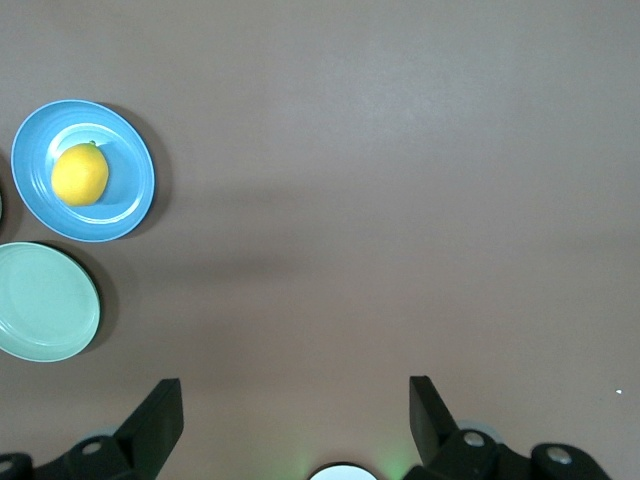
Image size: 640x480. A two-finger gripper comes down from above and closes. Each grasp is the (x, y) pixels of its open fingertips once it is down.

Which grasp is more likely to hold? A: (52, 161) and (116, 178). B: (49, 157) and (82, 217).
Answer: A

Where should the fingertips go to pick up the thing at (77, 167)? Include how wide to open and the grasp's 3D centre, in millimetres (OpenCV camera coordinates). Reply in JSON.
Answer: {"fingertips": [[71, 142], [91, 208]], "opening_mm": 90, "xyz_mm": [-328, -89, 522]}

